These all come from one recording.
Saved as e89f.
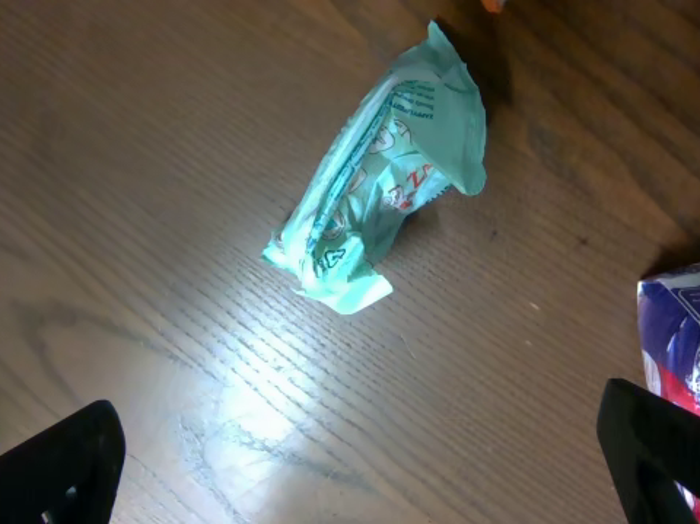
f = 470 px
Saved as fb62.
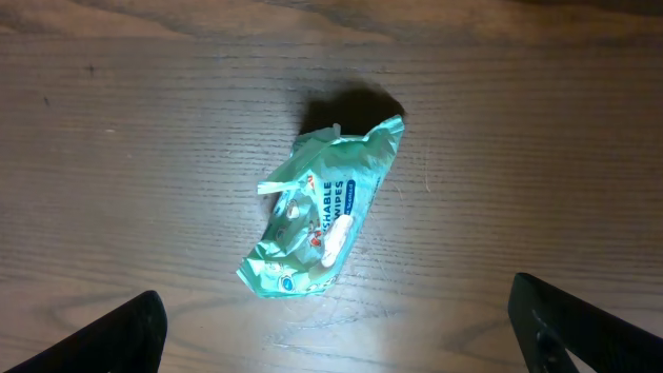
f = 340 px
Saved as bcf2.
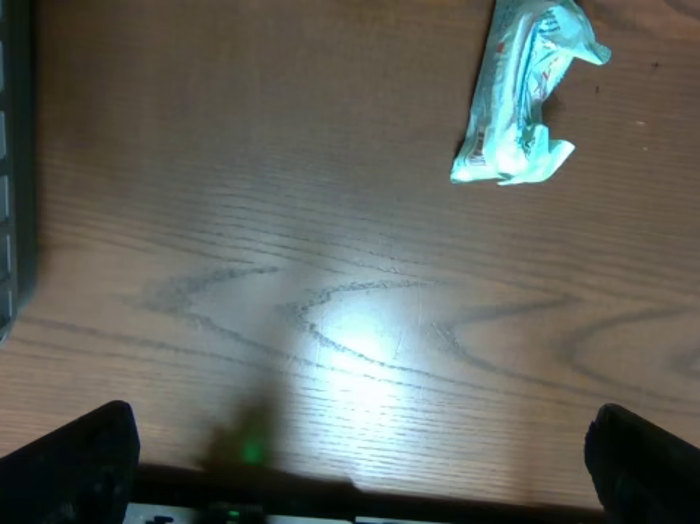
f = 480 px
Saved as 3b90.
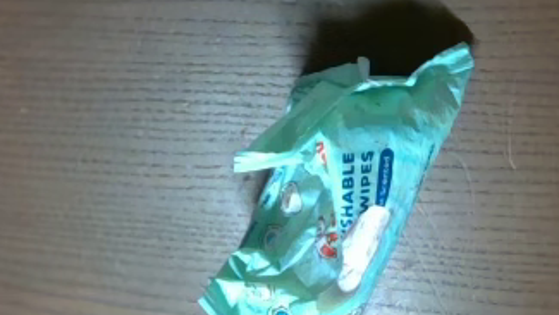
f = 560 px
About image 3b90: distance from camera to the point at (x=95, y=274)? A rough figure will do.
Maybe 0.26 meters.

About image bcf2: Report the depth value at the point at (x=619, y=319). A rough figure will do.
Depth: 0.35 meters.

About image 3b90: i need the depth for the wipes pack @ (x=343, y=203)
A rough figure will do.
It's 0.16 meters away.

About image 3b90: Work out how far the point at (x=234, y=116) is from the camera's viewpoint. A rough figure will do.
The point at (x=234, y=116) sits about 0.21 meters away.

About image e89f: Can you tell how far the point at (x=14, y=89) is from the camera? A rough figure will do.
It's about 0.24 meters away.

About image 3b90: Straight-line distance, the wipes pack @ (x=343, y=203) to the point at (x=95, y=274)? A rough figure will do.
About 0.14 meters, straight-line.

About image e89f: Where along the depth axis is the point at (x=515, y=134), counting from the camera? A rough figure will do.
The camera is 0.20 meters from the point at (x=515, y=134).

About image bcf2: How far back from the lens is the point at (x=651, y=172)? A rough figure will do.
Looks like 0.31 meters.

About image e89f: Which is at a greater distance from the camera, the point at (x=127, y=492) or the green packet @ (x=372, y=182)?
The point at (x=127, y=492) is farther.

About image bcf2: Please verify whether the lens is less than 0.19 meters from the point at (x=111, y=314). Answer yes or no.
no

